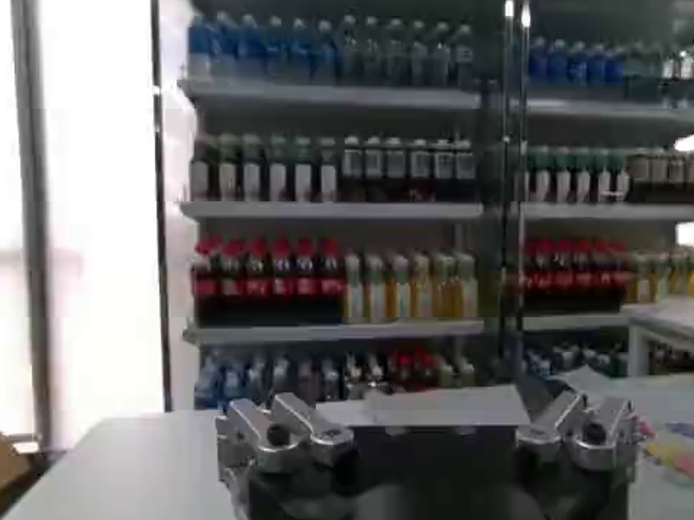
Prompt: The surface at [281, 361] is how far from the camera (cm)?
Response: 150.4 cm.

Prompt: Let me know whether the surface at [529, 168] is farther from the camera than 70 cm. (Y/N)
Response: Y.

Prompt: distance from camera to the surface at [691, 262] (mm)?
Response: 1551 mm.

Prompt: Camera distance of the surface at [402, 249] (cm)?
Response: 176.7 cm.

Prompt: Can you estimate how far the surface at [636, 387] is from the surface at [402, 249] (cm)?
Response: 113.4 cm.

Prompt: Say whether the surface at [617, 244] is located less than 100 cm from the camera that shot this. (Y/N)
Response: N.

